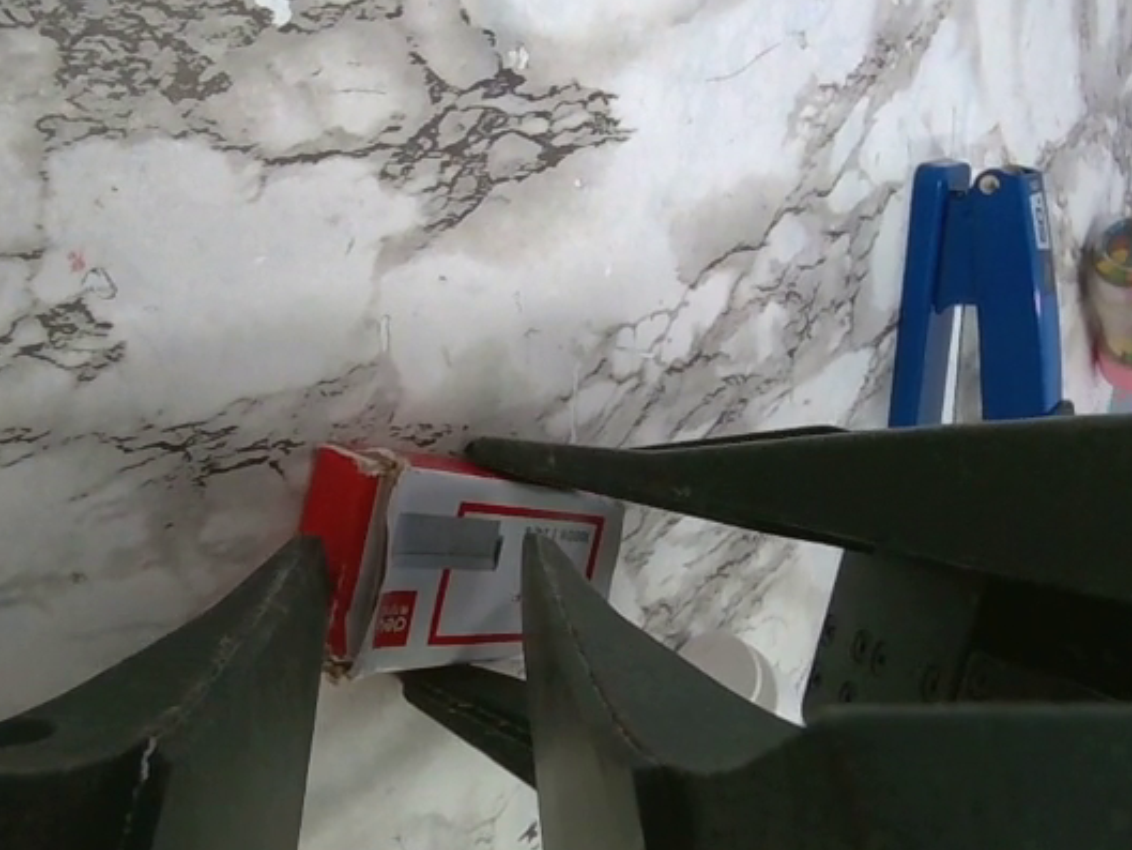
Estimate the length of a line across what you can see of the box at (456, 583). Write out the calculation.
True size ≈ 3.8 cm
Edge pixels: (450, 662), (467, 463)
Size in the image = √((467 − 450)² + (662 − 463)²) = 200 px
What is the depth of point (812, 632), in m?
0.334
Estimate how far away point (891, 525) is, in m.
0.125
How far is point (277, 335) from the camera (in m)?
0.150
